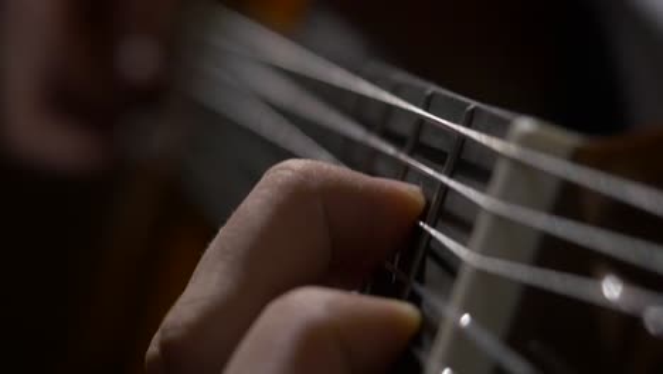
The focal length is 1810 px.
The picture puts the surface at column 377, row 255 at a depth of 305 millimetres.
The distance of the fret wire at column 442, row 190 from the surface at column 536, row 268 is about 36 millimetres.
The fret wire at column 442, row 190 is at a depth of 292 millimetres.
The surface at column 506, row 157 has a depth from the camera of 268 millimetres.
